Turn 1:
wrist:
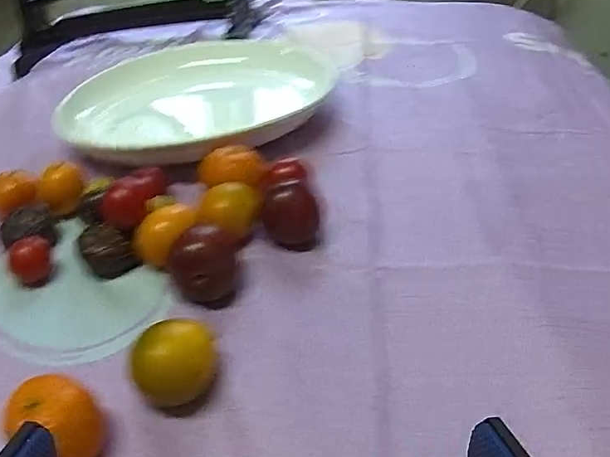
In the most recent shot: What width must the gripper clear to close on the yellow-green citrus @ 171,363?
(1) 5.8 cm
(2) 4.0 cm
2
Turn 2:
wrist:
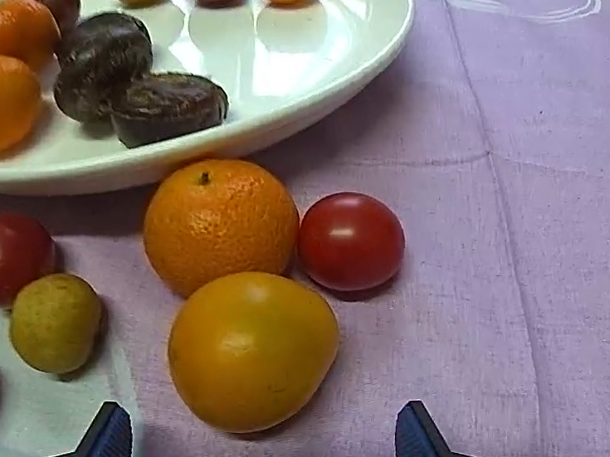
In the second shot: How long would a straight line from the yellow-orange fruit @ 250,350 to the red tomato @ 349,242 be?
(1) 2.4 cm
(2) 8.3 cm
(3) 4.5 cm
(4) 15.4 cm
3
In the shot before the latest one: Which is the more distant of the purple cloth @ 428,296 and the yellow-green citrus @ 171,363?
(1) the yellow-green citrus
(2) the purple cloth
2
